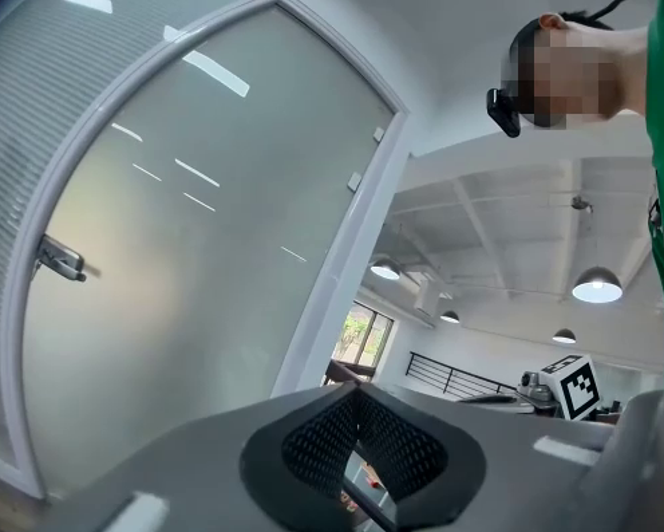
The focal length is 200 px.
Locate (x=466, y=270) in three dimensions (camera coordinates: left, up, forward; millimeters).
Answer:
(-3065, -43, 4008)

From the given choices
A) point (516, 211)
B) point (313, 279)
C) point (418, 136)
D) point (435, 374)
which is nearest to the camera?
point (313, 279)

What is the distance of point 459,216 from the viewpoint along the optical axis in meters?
2.816

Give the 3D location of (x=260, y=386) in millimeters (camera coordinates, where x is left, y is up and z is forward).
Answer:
(256, -407, 612)

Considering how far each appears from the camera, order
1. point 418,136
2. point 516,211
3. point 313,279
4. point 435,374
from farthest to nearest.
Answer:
point 435,374 → point 516,211 → point 418,136 → point 313,279

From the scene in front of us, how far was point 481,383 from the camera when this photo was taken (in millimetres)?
3674

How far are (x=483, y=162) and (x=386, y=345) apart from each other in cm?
526.8

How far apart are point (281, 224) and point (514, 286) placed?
5.306 meters

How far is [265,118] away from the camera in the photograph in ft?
2.006

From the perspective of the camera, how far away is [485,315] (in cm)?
426.1

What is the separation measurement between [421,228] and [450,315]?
236.9cm

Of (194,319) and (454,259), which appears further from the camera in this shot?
(454,259)

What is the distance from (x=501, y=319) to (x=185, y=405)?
5900 mm

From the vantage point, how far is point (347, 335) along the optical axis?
479.1 cm

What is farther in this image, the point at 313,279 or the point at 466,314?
the point at 466,314

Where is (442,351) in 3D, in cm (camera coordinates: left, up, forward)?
(-305.2, -237.5, 477.0)

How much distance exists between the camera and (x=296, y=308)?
2.267 ft

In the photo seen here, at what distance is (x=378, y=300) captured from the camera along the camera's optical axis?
15.113 ft

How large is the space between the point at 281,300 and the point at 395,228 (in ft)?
10.919

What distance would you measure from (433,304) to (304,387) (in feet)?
11.435

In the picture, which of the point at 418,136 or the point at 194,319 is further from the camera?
the point at 418,136

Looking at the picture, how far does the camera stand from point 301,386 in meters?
0.648

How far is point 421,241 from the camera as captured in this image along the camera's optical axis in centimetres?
387.7
